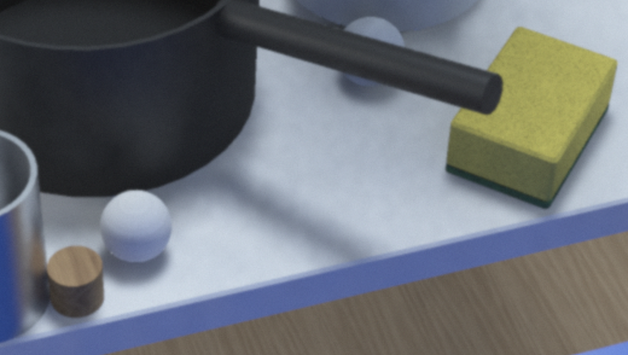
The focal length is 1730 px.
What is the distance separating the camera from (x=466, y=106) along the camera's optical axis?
875mm

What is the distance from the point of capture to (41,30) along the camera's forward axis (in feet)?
3.608

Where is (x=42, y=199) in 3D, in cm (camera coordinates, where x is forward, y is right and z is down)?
(99.9, -15.7, 1.3)

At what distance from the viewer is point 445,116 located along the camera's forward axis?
1.061m

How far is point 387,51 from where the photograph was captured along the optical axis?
89.7cm

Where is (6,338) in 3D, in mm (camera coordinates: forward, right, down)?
(922, -164, 86)

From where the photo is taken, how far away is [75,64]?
0.926m

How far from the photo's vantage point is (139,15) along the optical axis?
111.4 centimetres

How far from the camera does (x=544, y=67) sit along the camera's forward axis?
103.5 cm

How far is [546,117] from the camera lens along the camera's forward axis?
100.3cm

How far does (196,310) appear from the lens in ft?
3.135
